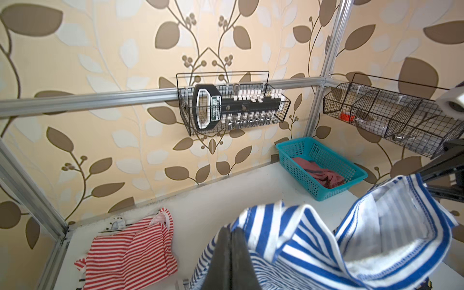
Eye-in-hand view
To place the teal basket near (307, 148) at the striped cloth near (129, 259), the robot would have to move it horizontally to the left in the image.
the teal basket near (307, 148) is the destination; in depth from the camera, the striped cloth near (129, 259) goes farther
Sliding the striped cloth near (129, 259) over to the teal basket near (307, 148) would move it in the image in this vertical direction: up.
